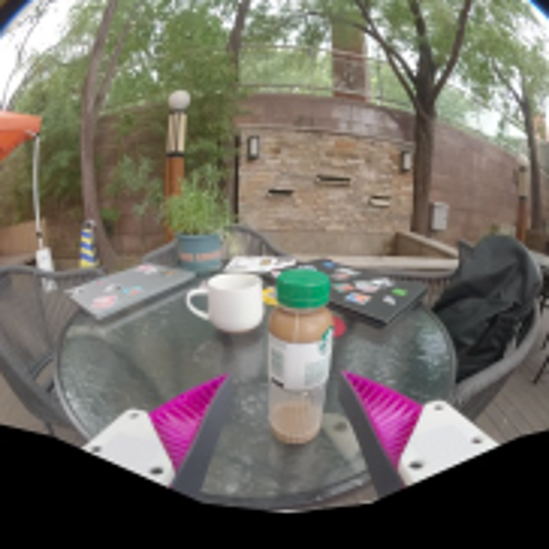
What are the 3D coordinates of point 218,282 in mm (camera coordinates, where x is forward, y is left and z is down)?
(456, 98, 13)

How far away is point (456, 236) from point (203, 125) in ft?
13.910

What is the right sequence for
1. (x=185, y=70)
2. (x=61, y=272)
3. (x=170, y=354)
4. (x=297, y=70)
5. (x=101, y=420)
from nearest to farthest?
(x=101, y=420)
(x=170, y=354)
(x=61, y=272)
(x=185, y=70)
(x=297, y=70)

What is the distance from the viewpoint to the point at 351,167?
332.5cm

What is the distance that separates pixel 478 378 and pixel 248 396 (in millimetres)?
352

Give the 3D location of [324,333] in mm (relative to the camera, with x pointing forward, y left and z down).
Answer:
(194, -37, 44)

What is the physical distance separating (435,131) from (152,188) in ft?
13.793

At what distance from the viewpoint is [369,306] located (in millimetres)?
489

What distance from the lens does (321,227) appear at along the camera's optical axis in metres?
3.563

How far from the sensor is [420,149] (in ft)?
10.369

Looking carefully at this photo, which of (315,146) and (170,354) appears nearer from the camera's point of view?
(170,354)

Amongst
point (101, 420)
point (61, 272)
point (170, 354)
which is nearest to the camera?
point (101, 420)

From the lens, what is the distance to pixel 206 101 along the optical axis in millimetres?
2472

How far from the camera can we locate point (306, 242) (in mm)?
3605

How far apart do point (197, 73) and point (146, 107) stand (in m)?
0.822

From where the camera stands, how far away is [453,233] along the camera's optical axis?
3.705 meters

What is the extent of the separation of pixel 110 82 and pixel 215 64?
5.814 feet

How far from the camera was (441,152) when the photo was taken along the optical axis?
330.4cm

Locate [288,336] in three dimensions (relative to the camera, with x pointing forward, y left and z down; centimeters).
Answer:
(19.1, -1.0, 4.6)

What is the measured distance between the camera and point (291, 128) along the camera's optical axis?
3148 millimetres

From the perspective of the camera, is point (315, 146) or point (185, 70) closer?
point (185, 70)

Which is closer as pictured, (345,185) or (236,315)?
(236,315)

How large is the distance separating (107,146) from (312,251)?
132.50 inches
